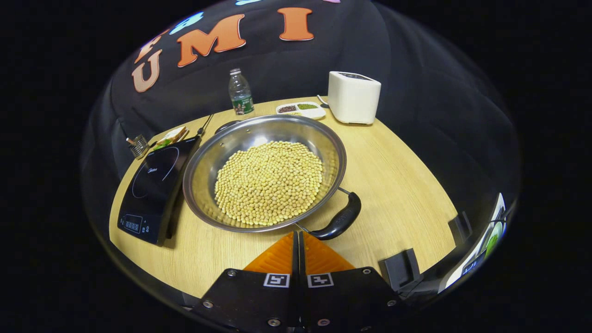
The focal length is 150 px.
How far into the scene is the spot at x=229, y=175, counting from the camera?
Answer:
0.251 meters
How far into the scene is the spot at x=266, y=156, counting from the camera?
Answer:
0.278 meters
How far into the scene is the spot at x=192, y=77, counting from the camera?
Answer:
0.432 meters
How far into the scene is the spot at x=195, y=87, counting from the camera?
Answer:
0.485 meters
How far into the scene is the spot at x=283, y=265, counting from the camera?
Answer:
0.083 meters
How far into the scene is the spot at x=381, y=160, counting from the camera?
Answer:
0.280 meters
